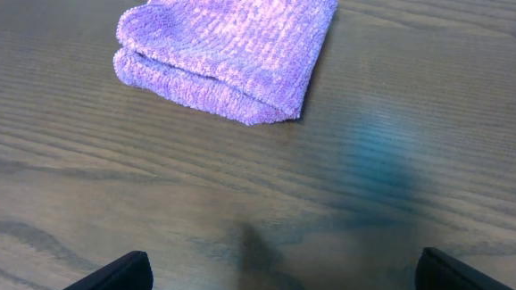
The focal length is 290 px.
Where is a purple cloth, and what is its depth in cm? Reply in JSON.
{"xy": [220, 53], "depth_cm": 21.4}
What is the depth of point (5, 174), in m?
0.208
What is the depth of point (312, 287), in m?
0.164
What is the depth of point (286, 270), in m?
0.168
